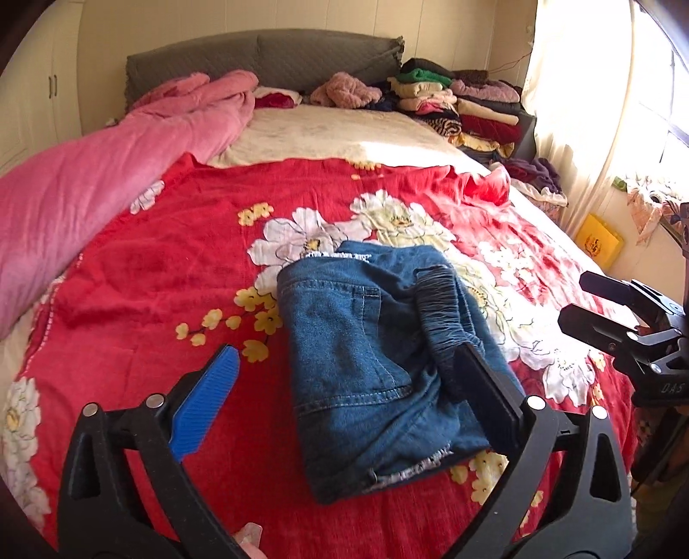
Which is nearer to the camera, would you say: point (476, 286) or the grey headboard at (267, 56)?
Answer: point (476, 286)
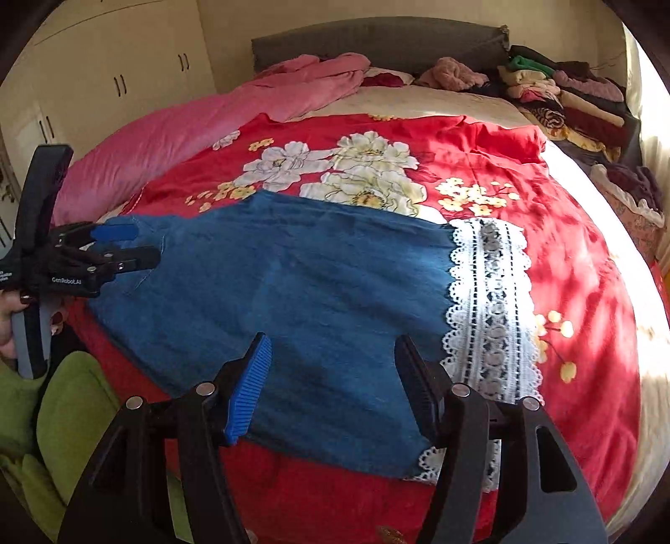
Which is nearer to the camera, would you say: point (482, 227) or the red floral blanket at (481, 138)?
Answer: point (482, 227)
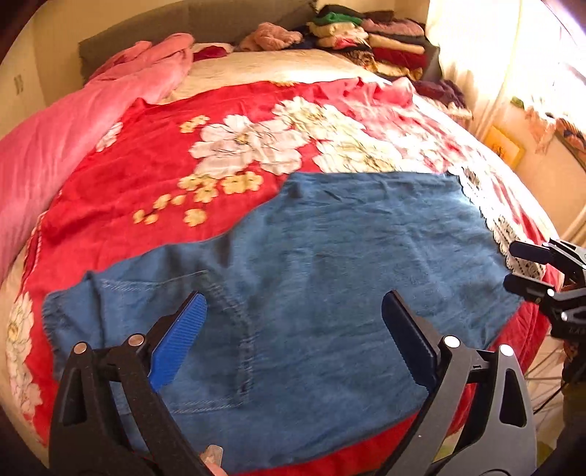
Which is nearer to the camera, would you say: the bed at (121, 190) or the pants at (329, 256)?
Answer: pants
